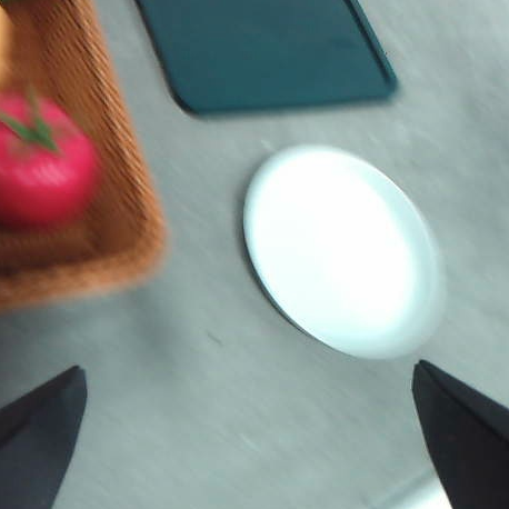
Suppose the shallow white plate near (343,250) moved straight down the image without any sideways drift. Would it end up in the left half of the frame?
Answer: no
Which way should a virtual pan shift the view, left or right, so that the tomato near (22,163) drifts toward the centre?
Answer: left
